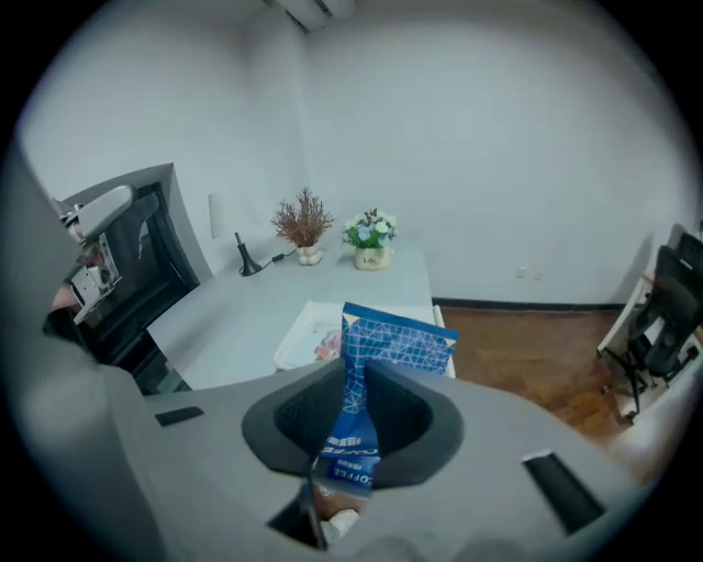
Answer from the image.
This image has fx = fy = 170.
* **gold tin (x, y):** not in this picture
